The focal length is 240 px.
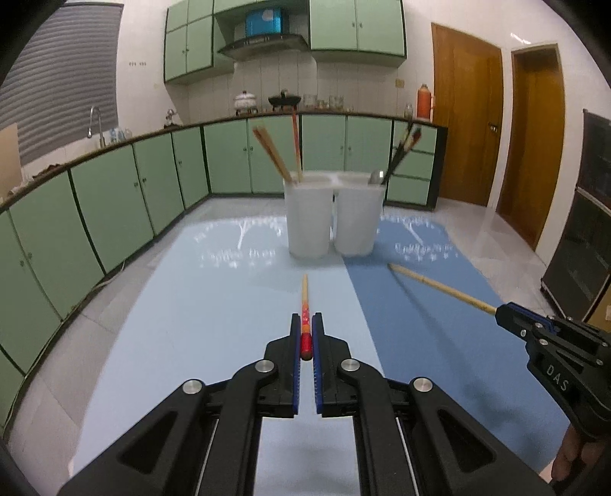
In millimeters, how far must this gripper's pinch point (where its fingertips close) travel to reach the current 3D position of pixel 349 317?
158

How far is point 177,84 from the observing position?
1782mm

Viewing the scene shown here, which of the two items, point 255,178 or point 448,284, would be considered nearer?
point 448,284

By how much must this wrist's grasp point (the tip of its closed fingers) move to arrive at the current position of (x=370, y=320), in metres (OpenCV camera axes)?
(0.078, 0.039, 0.138)

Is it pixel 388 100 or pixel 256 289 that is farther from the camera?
pixel 388 100

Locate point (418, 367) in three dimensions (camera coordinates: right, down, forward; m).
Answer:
(0.120, 0.115, 0.209)

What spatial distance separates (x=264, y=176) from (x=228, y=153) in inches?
16.03

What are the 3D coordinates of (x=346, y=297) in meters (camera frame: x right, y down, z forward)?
(0.054, 0.050, 0.304)

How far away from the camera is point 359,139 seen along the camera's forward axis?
5.386ft

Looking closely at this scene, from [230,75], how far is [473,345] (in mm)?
2873

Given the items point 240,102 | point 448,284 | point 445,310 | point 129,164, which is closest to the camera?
point 445,310

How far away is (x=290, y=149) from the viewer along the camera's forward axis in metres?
1.80

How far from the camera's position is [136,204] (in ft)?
4.00

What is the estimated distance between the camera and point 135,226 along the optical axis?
1243 mm

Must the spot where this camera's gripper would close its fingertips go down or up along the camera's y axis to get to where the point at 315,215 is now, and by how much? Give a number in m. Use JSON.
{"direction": "up", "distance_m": 0.099}

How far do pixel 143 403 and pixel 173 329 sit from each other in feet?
0.35

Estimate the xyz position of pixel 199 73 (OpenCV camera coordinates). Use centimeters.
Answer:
(-107.0, -187.6, 160.8)

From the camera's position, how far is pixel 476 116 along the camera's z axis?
1625 mm

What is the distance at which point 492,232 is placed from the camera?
5.273 ft

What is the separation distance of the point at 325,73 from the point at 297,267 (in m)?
2.32

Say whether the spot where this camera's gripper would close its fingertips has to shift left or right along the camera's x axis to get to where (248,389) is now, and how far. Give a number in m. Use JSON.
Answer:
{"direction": "left", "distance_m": 0.018}

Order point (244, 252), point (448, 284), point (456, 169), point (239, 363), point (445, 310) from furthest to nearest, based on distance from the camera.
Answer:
point (456, 169)
point (244, 252)
point (448, 284)
point (445, 310)
point (239, 363)

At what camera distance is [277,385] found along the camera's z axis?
70mm

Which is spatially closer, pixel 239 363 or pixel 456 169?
pixel 239 363

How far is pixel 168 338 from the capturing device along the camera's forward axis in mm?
238

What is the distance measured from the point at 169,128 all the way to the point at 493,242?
2.77 meters

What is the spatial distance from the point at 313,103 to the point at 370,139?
0.57 metres
